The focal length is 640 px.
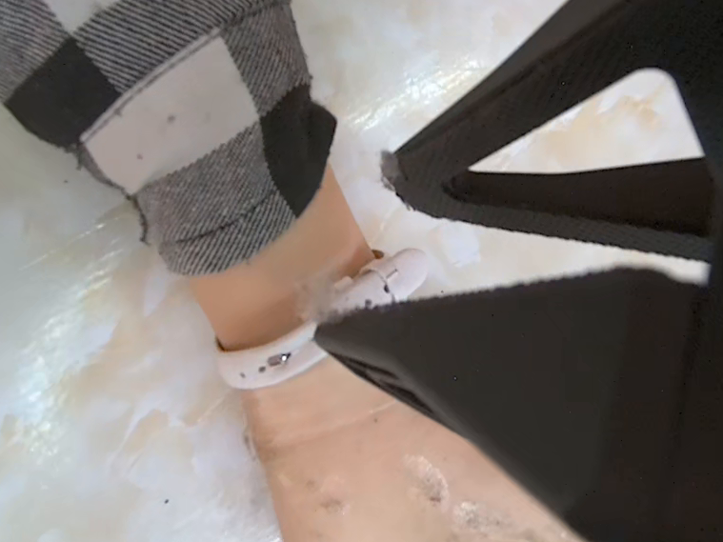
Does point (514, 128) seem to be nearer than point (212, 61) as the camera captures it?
Yes

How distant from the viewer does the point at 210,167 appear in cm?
13.3

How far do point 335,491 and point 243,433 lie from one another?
0.04 m

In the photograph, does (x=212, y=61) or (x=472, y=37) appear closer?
(x=212, y=61)

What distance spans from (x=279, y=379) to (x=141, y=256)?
0.06 m

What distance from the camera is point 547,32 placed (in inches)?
3.58

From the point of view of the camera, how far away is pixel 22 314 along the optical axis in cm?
17.4

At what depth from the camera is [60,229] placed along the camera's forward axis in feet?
0.57

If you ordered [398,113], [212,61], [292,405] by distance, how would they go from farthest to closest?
[398,113], [292,405], [212,61]

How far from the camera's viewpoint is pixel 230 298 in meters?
0.15

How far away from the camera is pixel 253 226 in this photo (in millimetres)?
138

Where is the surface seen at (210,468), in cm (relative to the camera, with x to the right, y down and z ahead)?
(-4.4, 5.4, 19.2)

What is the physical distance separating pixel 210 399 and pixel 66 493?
4.5 centimetres

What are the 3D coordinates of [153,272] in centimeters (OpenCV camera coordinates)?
(-5.8, 0.0, 18.2)

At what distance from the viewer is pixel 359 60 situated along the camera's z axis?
0.632ft

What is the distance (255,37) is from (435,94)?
8.3 cm

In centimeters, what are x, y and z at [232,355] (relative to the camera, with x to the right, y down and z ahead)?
(-2.9, 1.8, 14.9)

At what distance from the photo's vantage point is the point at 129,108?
4.91 inches

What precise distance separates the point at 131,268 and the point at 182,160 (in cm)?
5.9

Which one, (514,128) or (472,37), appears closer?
(514,128)

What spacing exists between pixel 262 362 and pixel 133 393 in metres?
0.06

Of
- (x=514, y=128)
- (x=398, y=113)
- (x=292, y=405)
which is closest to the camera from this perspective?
(x=514, y=128)

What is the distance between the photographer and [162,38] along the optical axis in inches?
4.82
